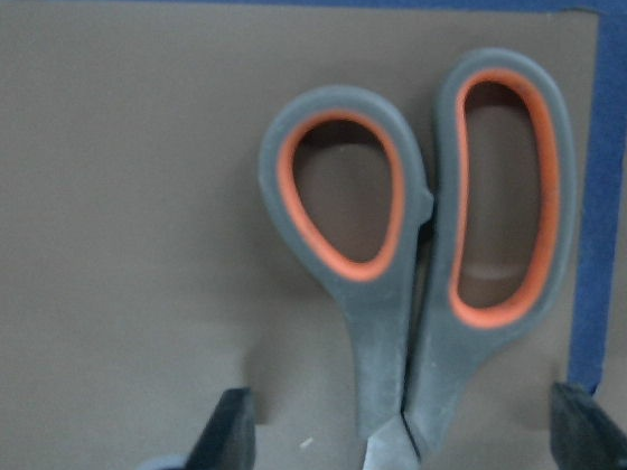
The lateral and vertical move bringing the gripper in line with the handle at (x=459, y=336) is 1 in to the right and 1 in up.
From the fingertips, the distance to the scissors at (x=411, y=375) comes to 1 in.
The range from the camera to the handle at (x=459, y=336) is 6 in.
